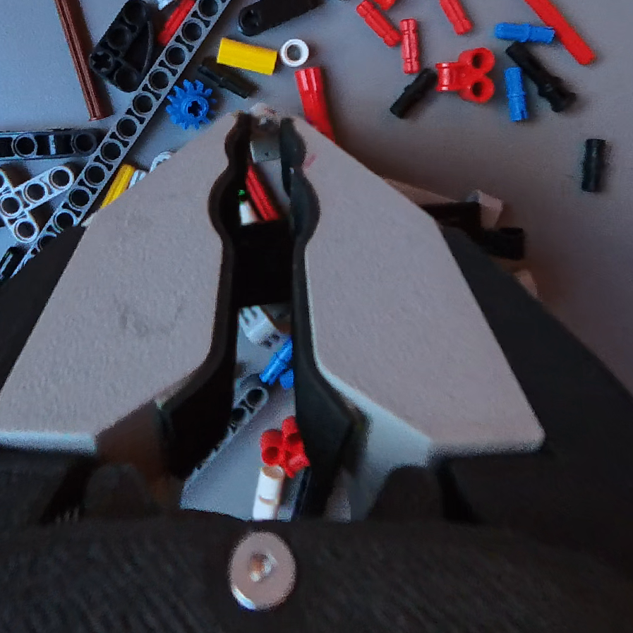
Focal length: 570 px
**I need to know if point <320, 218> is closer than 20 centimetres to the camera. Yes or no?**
Yes

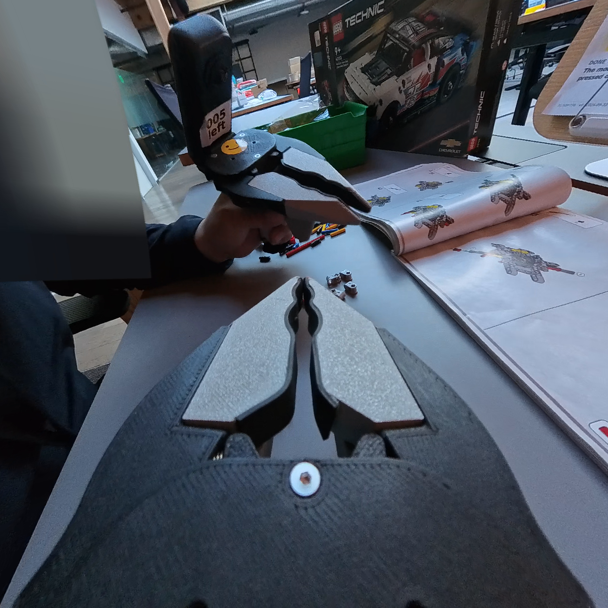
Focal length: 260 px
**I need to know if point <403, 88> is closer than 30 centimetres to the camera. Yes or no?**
No

